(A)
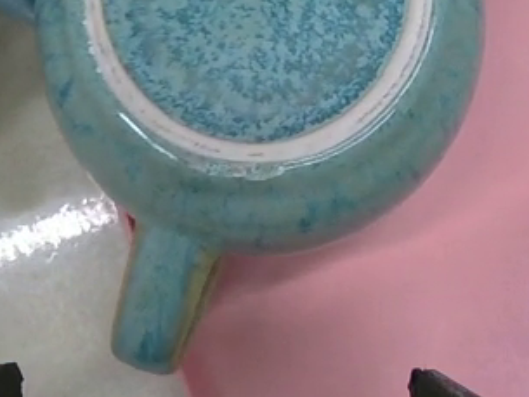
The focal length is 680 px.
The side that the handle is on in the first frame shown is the left.
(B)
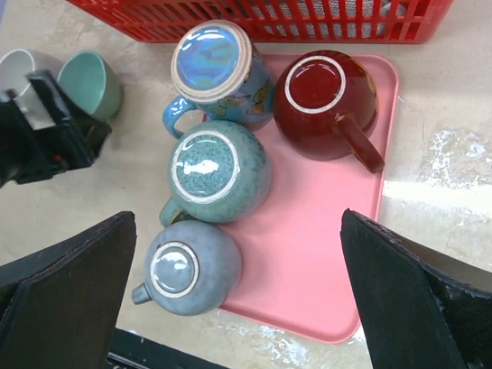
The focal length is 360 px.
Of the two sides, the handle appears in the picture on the right.
